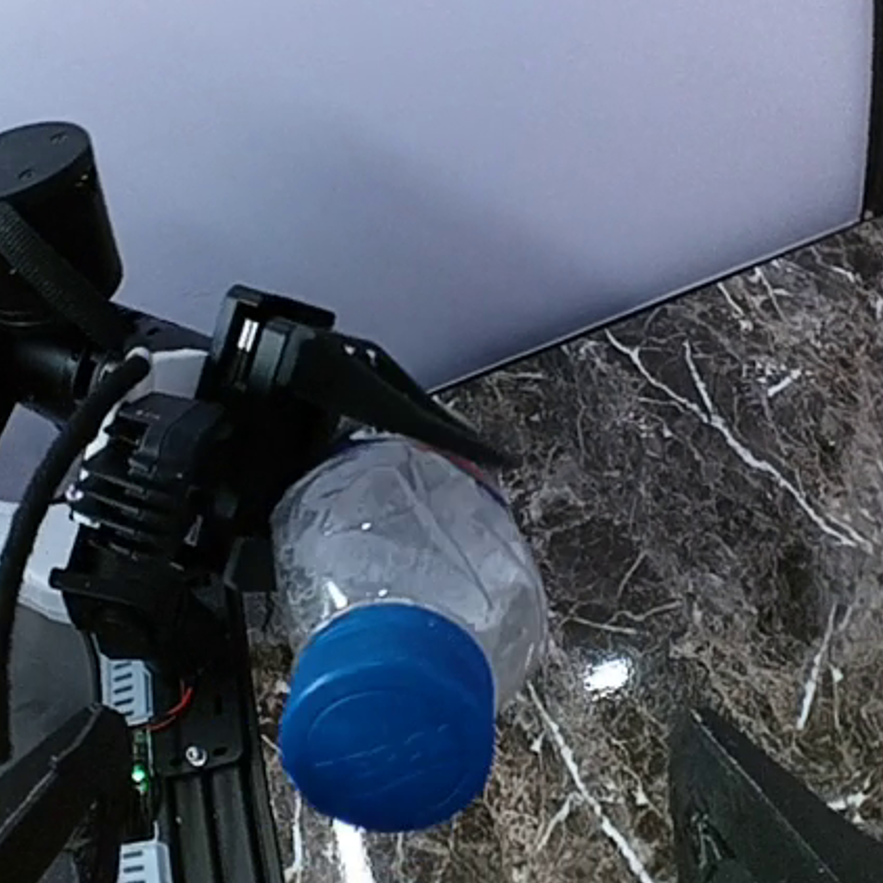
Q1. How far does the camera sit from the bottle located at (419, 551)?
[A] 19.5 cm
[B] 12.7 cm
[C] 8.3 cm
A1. B

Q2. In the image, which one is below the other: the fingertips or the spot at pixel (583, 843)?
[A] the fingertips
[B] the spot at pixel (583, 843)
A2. B

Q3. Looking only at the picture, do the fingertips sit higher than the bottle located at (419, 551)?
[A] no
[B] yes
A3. A

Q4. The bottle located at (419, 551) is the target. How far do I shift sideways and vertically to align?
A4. 0.4 cm to the right / 0.6 cm up

